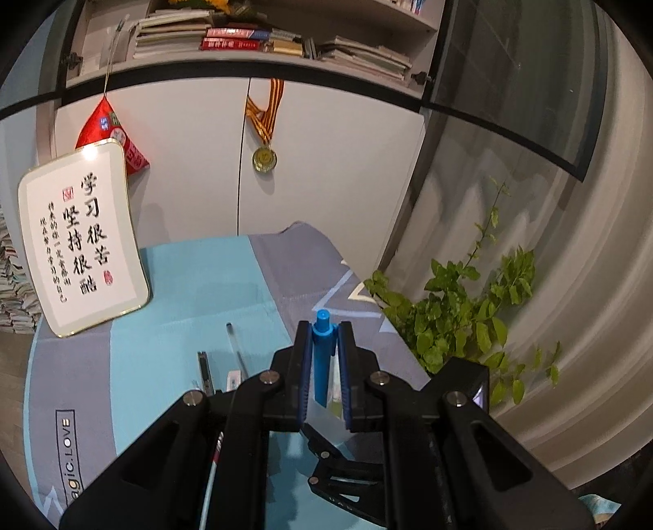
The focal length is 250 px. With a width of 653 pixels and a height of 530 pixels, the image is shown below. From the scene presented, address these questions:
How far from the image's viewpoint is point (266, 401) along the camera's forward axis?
6.7 centimetres

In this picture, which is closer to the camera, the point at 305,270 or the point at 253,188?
the point at 305,270

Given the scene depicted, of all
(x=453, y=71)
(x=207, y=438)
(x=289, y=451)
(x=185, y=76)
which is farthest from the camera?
(x=453, y=71)

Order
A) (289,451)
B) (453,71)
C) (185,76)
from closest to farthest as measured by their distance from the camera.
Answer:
1. (289,451)
2. (185,76)
3. (453,71)

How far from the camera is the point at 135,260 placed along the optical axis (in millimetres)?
267

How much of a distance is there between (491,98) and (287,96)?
0.554 metres

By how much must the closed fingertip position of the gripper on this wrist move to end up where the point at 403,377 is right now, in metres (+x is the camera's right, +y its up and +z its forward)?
(0.100, -0.112, 0.165)

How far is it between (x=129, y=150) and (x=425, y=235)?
3.070 feet

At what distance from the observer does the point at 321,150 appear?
598mm

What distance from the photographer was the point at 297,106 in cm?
50.0

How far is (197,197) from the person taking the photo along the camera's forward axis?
0.546m

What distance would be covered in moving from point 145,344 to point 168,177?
414mm

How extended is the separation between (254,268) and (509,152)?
0.694 metres

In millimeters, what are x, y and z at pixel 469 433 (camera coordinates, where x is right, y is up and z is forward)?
(36, -43, 46)

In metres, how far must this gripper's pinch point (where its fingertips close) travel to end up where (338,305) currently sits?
0.249

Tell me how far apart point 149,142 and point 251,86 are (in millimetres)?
259

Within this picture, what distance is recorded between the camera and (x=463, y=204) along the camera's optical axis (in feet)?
2.164

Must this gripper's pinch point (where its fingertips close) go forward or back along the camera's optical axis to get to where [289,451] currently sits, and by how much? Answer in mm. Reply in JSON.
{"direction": "forward", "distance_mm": 68}

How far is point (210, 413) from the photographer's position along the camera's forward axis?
0.061 m

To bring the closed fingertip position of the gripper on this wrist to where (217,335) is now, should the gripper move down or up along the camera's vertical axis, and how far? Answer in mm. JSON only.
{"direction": "down", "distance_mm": 54}

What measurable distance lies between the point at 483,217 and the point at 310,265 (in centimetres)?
53.1

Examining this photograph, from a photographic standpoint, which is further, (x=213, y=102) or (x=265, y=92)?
(x=265, y=92)

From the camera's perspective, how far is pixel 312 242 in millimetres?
503

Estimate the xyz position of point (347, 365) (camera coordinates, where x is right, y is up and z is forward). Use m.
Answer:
(0.007, -0.036, 0.086)

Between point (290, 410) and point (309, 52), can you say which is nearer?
point (290, 410)

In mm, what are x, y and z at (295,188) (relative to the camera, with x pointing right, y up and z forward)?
(-86, 208, 644)

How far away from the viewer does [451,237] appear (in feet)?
2.376
